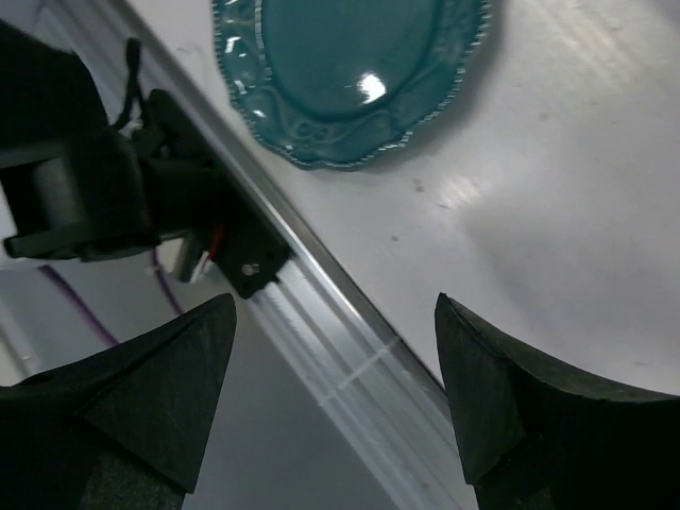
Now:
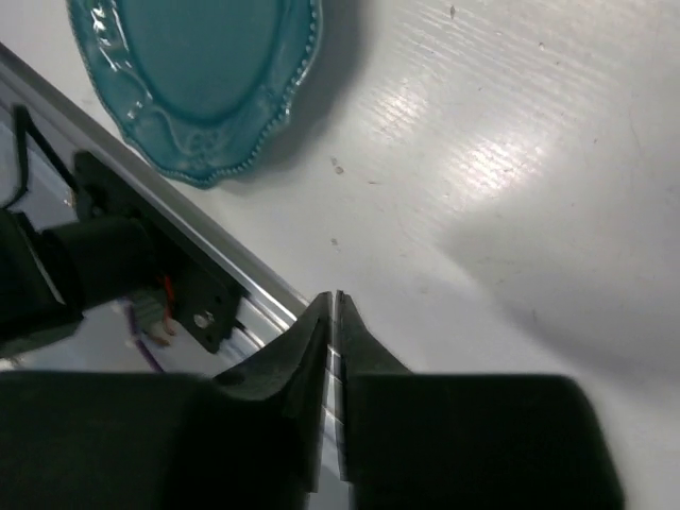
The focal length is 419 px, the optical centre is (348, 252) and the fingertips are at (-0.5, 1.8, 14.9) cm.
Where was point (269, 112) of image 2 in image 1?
[390, 135]
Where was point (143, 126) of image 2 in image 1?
[254, 98]
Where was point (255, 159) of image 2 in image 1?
[363, 164]
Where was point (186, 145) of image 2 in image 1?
[293, 128]
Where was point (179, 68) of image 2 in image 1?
[304, 65]
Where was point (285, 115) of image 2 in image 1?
[402, 142]
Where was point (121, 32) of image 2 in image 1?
[258, 16]
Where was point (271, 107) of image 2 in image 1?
[393, 132]
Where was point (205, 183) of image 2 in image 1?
[305, 165]
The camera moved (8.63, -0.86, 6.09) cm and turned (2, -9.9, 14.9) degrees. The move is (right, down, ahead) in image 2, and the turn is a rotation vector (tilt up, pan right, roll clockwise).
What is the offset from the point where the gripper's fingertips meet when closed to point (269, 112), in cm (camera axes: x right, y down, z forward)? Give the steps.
Match in image 1: (390, 135)
Lens distortion: small
Corrected for the turn = (390, 135) rotated by (-2, 9.9, -14.9) degrees = (433, 131)
Shift in x = 433 - 269 = 164 px
Pixels from centre = 433 - 348 = 85 px
Depth = (focal length · move right - pixels from centre · move ahead) / shift = (419 · 8.63 - 85 · 6.09) / 164 = (3615.97 - 517.65) / 164 = 3098.32 / 164 = 18.9 cm
Right of the camera = (x - centre x) · depth / focal length = (269 - 348) · 18.9 / 419 = -3.6 cm
Down from the camera = (y - centre y) · depth / focal length = (112 - 252) · 18.9 / 419 = -6.3 cm
From the fingertips = (right, down, depth) - fingertips = (-3.6, -6.3, 18.9) - (-0.5, 1.8, 14.9) = (-3.1, -8.1, 4.0) cm
Between the fingers? no
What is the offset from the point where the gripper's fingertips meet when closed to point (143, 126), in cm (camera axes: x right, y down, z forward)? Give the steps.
Match in image 1: (254, 98)
Lens distortion: small
Corrected for the turn = (254, 98) rotated by (-2, 9.9, -14.9) degrees = (295, 138)
Shift in x = 295 - 143 = 152 px
Pixels from centre = 295 - 348 = -53 px
Depth = (focal length · move right - pixels from centre · move ahead) / shift = (419 · 8.63 - (-53) · 6.09) / 152 = (3615.97 - (-322.77)) / 152 = 3938.74 / 152 = 25.9 cm
Right of the camera ≈ -12.8 cm
Down from the camera ≈ -7.9 cm
From the fingertips = (right, down, depth) - fingertips = (-12.8, -7.9, 25.9) - (-0.5, 1.8, 14.9) = (-12.3, -9.7, 11.0) cm
Between the fingers? no
